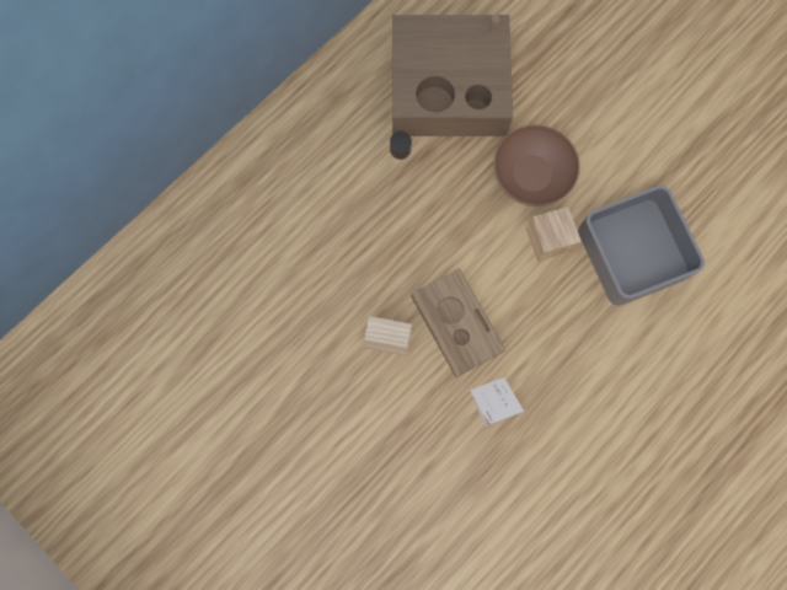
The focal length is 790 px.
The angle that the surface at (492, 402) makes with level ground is 40 deg.
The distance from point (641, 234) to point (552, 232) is 0.133 metres.
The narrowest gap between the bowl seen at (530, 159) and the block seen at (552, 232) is 0.012 metres.
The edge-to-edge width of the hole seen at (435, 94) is 0.050 metres.
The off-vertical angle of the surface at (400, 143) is 89 deg.
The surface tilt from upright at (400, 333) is 90 deg.
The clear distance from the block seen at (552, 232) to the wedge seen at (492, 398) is 0.157 metres.
